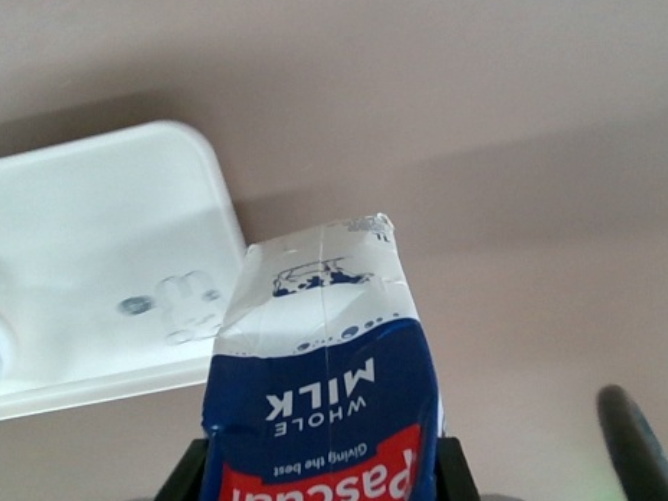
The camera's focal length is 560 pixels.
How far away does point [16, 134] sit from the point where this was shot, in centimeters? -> 40.2 cm
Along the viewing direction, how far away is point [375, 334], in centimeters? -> 17.0 cm
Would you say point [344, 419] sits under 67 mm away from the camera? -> No
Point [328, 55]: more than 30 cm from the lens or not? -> Yes
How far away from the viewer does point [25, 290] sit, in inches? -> 17.7 in
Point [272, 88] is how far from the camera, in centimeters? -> 38.3 cm
